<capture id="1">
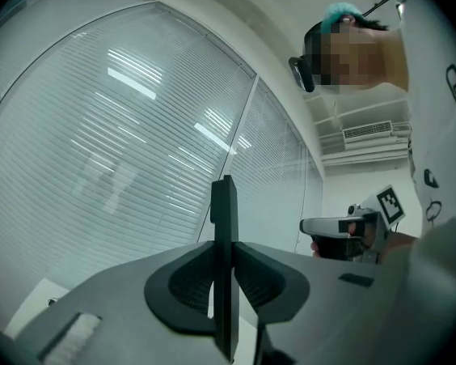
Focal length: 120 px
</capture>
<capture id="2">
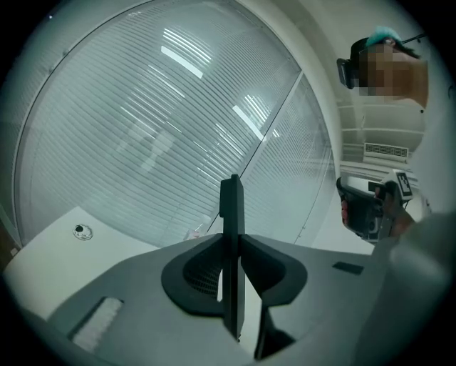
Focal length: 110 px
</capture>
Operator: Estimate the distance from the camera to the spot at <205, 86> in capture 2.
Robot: 355 mm.
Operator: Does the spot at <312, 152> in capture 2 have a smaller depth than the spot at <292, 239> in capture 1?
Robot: Yes.
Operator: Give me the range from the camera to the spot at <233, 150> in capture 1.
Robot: 594 mm.
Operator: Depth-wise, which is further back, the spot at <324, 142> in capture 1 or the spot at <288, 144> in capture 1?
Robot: The spot at <324, 142> in capture 1.
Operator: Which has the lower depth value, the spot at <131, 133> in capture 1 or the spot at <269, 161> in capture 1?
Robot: The spot at <131, 133> in capture 1.
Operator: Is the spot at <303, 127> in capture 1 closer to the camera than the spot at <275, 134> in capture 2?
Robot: No.
